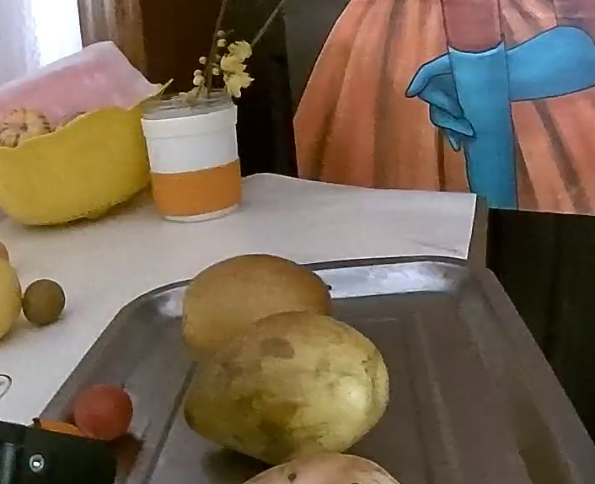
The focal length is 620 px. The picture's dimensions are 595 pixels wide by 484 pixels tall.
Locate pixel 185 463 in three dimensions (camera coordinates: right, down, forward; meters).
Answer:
(-0.042, 0.080, 0.220)

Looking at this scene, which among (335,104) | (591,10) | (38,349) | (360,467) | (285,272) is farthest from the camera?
(335,104)

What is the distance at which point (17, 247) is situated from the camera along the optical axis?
0.53 metres

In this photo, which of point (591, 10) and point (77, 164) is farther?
point (591, 10)

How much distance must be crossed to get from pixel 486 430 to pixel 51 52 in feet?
2.17

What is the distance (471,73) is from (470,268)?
1.681ft

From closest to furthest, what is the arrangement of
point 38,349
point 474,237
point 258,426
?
point 258,426
point 38,349
point 474,237

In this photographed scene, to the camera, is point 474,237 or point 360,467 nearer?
point 360,467

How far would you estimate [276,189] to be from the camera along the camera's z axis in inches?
24.19

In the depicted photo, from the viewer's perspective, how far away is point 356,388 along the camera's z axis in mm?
190

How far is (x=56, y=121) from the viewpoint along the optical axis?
1.778ft

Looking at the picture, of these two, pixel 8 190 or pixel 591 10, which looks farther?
pixel 591 10

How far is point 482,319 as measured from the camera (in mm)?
291

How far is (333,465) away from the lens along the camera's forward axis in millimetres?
116

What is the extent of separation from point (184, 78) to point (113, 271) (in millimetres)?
388

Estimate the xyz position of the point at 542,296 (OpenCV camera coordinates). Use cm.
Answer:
(34.2, 6.7, 83.8)

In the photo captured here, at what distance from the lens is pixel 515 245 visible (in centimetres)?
82.7

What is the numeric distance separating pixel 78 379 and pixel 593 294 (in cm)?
75.0

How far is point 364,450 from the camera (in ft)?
0.70

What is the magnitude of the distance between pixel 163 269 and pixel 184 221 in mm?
114

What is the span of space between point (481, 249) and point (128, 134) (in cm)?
31.4

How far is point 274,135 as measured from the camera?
879 millimetres

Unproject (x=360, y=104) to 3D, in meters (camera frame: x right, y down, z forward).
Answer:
(0.082, -0.186, 0.830)
